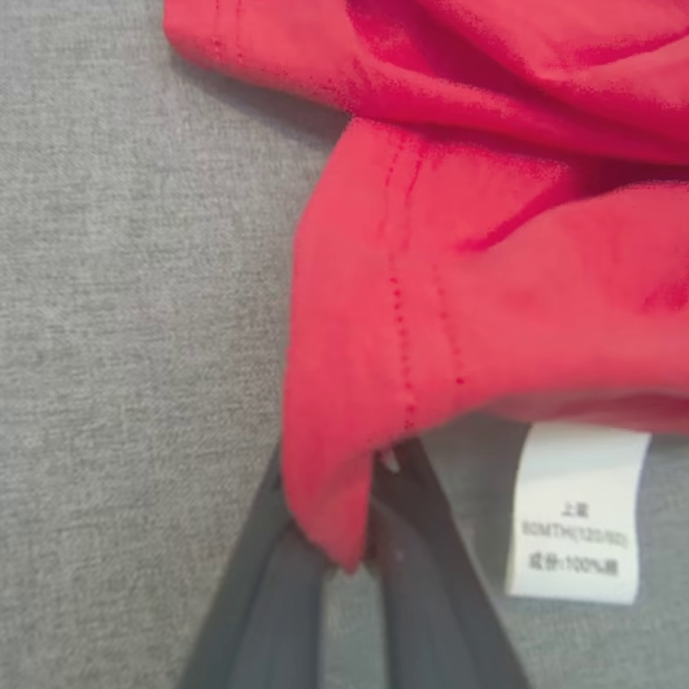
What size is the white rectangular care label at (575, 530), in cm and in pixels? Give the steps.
Real size ≈ 3.0 cm
Endpoints: (570, 601), (584, 426)
Size in the image = √((584 - 570)² + (601 - 426)²) = 176 px
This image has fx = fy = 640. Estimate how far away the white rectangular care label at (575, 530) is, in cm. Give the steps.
Distance from the camera = focal length · real size / size in the image = 640 · 3.0 / 176 = 10.9 cm
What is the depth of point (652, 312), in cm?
12.1
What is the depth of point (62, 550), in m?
0.109
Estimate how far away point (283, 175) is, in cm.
14.6
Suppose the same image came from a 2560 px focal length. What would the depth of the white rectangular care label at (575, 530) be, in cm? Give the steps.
Distance from the camera = focal length · real size / size in the image = 2560 · 3.0 / 176 = 43.6 cm
